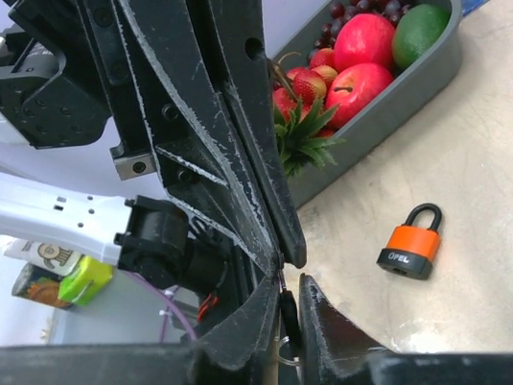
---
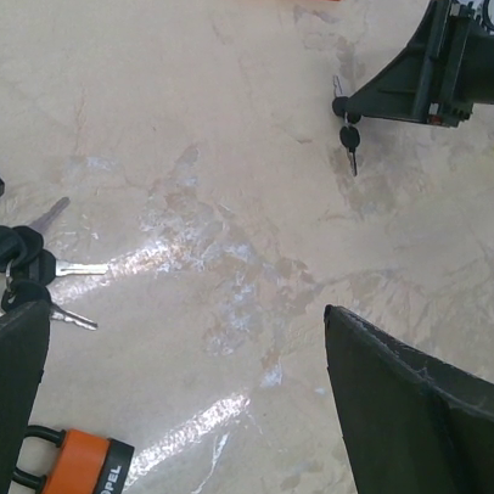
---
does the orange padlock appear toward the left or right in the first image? right
